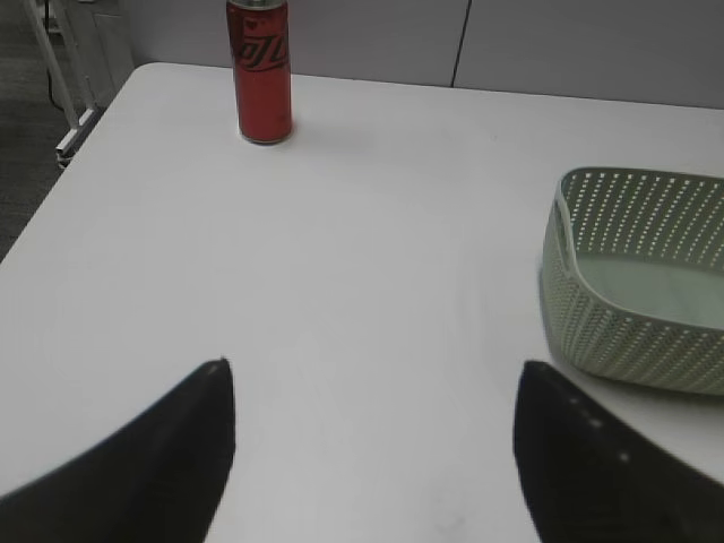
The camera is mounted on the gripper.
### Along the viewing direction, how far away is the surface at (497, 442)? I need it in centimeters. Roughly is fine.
35 centimeters.

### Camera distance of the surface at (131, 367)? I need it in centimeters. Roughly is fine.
37 centimeters.

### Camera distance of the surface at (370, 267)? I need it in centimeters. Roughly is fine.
45 centimeters.

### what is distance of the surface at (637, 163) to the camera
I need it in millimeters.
588 millimeters.

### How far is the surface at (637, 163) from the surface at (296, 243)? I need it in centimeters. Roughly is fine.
37 centimeters.

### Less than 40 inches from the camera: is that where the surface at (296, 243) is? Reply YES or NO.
YES.

